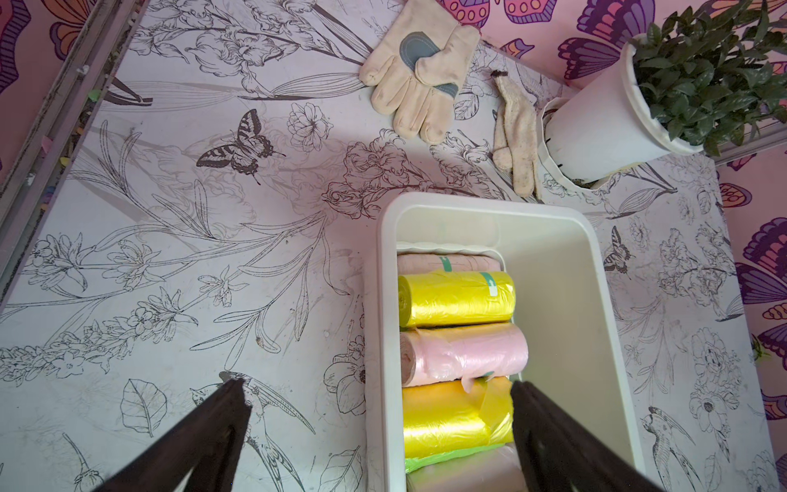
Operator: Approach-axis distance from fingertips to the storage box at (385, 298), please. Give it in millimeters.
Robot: 82 mm.
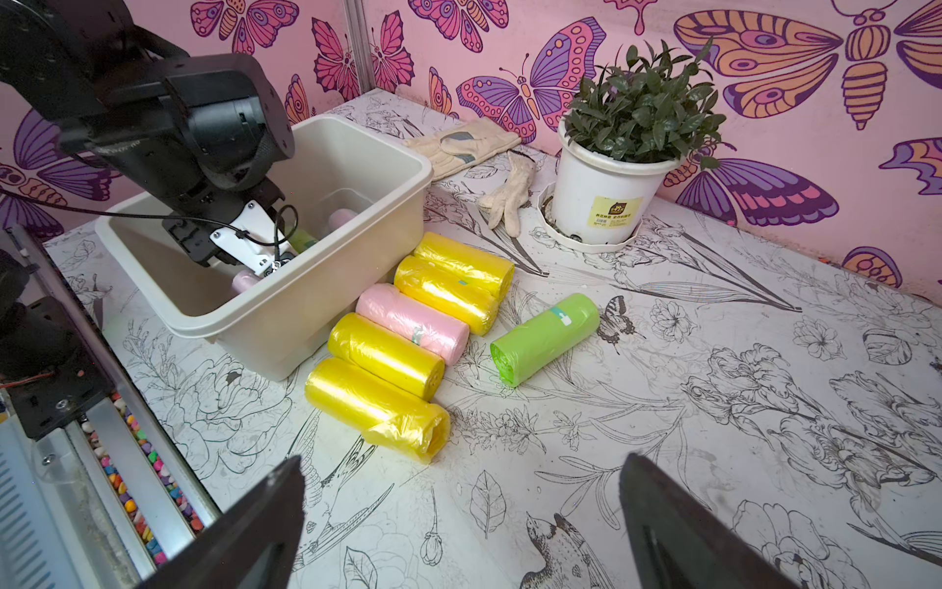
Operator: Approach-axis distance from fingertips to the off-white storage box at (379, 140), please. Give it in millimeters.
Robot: 391 mm.
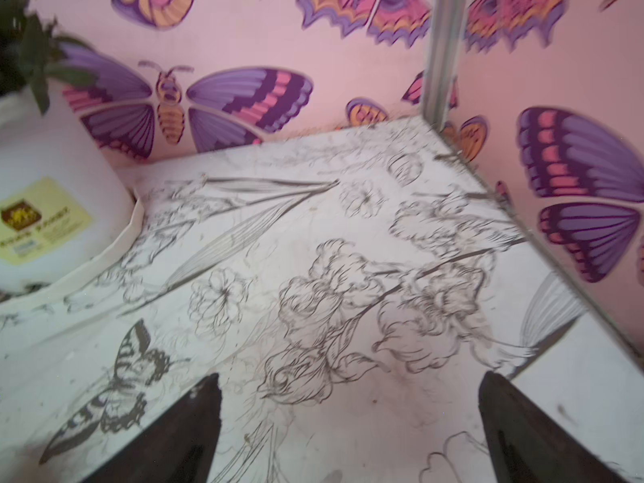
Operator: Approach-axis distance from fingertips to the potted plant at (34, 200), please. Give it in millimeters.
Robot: 133 mm.
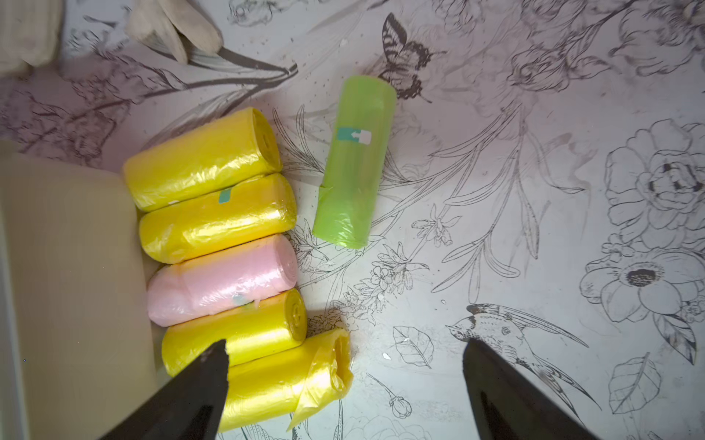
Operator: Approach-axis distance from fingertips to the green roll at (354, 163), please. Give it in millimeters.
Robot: 136 mm.
